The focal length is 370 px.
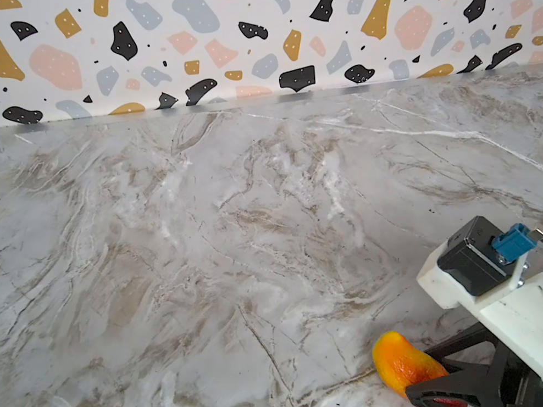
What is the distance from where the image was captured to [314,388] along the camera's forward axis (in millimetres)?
314

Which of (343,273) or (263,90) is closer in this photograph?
(343,273)

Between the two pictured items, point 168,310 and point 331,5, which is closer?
point 168,310

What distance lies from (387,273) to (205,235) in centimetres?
19.9

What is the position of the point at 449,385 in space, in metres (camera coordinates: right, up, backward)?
(0.123, -0.119, -0.250)

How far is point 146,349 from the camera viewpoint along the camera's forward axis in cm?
32.4

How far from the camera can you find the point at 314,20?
53.6cm

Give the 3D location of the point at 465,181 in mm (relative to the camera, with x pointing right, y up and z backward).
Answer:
(241, 22, -482)

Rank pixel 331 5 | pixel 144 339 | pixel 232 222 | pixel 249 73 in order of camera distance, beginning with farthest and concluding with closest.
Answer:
1. pixel 249 73
2. pixel 331 5
3. pixel 232 222
4. pixel 144 339

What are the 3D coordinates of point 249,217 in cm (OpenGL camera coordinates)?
(-2.6, -1.8, -42.6)

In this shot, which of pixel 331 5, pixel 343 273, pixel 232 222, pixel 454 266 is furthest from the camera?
pixel 331 5

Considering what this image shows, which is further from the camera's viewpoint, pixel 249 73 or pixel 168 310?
pixel 249 73

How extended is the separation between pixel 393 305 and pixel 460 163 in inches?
8.98

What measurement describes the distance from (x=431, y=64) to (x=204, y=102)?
1.209 feet

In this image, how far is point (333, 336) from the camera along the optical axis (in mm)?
345

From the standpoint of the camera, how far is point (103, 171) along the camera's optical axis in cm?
45.7

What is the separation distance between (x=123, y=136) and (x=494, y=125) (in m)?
0.51

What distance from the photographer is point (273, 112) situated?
0.54 metres

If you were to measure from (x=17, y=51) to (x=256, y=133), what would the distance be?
12.09 inches

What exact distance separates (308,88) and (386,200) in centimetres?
23.8

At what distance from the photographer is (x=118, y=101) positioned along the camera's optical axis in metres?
0.54

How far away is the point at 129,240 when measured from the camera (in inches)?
15.59

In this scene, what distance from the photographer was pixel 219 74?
1.815ft
